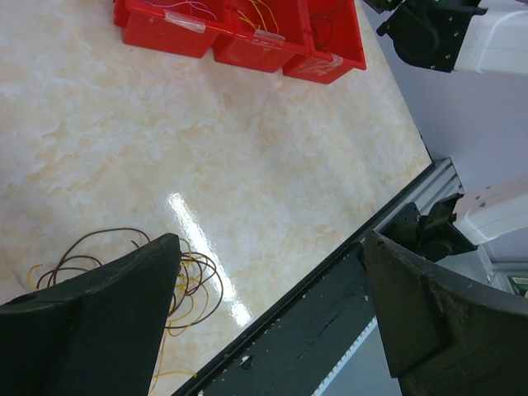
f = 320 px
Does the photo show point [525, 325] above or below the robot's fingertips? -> below
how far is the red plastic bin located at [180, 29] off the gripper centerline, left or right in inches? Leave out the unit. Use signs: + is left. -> 4.1
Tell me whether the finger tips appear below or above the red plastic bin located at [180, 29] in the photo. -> below
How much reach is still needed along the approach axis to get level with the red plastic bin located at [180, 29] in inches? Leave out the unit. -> 11.8
